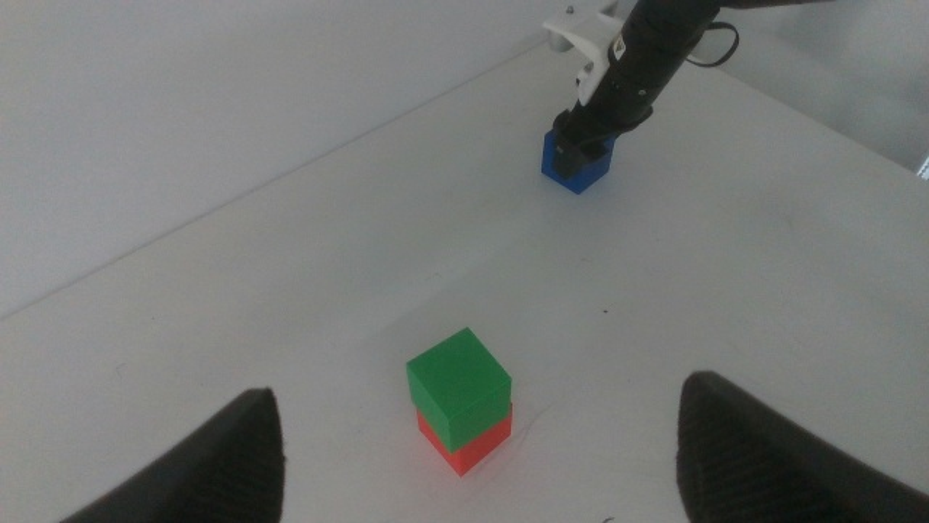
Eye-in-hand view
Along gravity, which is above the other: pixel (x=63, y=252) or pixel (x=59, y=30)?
pixel (x=59, y=30)
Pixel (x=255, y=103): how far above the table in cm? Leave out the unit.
11.0
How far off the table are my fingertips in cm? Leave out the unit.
35.8
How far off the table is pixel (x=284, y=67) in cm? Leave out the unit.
13.1
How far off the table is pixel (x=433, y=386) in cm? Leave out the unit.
10.4
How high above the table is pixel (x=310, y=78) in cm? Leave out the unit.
10.9
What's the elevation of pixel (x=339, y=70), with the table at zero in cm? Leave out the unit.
10.3
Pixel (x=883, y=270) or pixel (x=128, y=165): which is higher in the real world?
pixel (x=128, y=165)
